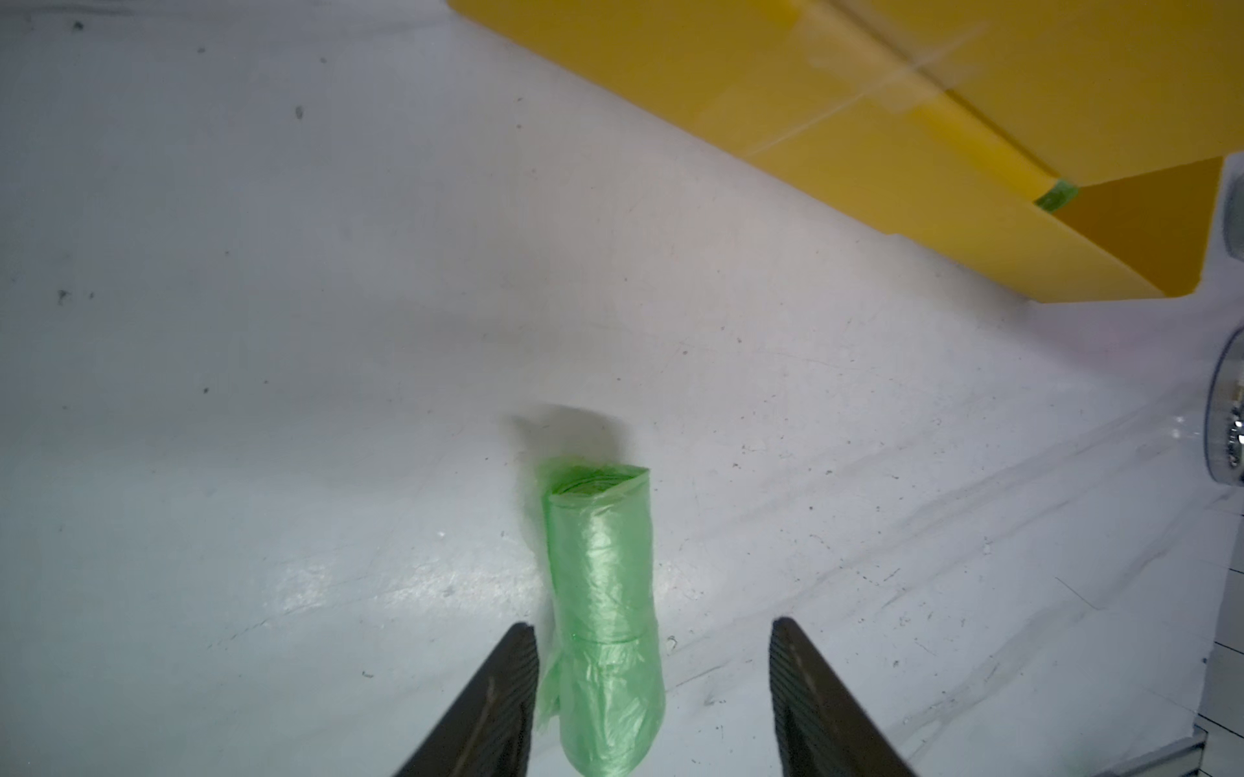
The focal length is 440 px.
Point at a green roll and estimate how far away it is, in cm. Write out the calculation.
Pixel: (602, 686)
Endpoints: (554, 618), (655, 618)
Size in the image = 655 - 554 = 101 px
True size ~ 3.7 cm
Distance = focal length * true size / size in the image = 440 * 3.7 / 101 = 16.1 cm
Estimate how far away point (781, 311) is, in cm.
20.1
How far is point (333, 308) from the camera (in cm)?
13.4
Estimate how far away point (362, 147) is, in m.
0.132
